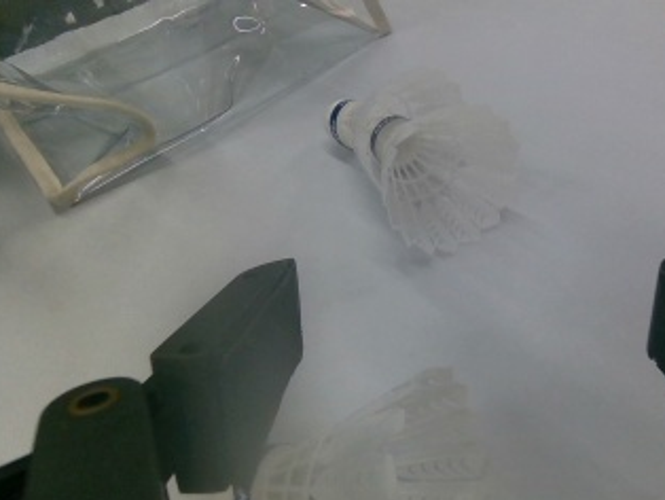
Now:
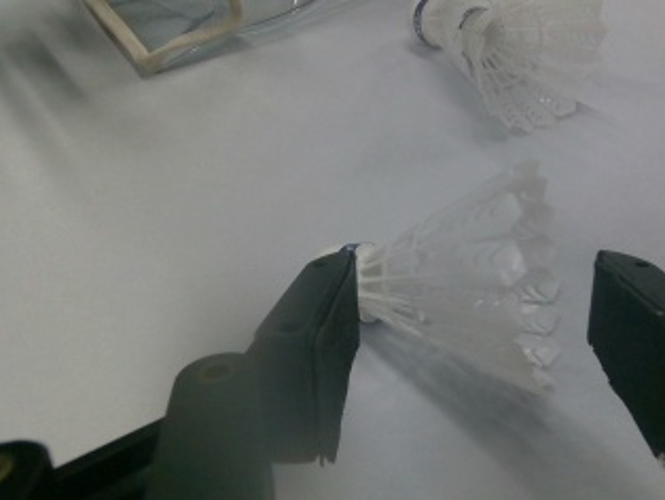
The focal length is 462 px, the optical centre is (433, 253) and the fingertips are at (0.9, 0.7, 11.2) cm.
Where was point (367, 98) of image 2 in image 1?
[286, 219]
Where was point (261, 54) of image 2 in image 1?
[180, 170]
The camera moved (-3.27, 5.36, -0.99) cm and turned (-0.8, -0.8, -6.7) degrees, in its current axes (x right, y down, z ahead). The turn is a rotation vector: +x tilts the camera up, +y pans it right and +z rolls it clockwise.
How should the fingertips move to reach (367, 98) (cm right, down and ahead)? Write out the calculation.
Same point in image 1: (286, 219)
Lens distortion: small
With the camera's turn undone = (286, 219) rotated by (0.8, 0.8, 6.7) degrees = (298, 196)
Parallax in y = 196 - 98 = 98 px
Pixels from centre = 196 - 253 = -57 px
Depth = (focal length * move down - pixels from centre * move ahead) / parallax = (462 * 5.36 - (-57) * (-0.99)) / 98 = (2476.32 - 56.43) / 98 = 2419.89 / 98 = 24.7 cm
Right of the camera = (x - centre x) * depth / focal length = (367 - 433) * 24.7 / 462 = -3.5 cm
Down from the camera = (y - centre y) * depth / focal length = (98 - 253) * 24.7 / 462 = -8.3 cm
From the fingertips = (right, down, depth) - fingertips = (-3.5, -8.3, 24.7) - (0.9, 0.7, 11.2) = (-4.4, -9.0, 13.5) cm
Would the fingertips close on that exact spot? no
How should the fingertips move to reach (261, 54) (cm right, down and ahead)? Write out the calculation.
Same point in image 1: (180, 170)
Lens distortion: small
With the camera's turn undone = (180, 170) rotated by (0.8, 0.8, 6.7) degrees = (199, 135)
Parallax in y = 135 - 54 = 81 px
Pixels from centre = 135 - 253 = -118 px
Depth = (focal length * move down - pixels from centre * move ahead) / parallax = (462 * 5.36 - (-118) * (-0.99)) / 81 = (2476.32 - 116.82) / 81 = 2359.5 / 81 = 29.1 cm
Right of the camera: about -10.9 cm
Down from the camera: about -12.7 cm
From the fingertips = (right, down, depth) - fingertips = (-10.9, -12.7, 29.1) - (0.9, 0.7, 11.2) = (-11.8, -13.4, 17.9) cm
Would the fingertips close on that exact spot? no
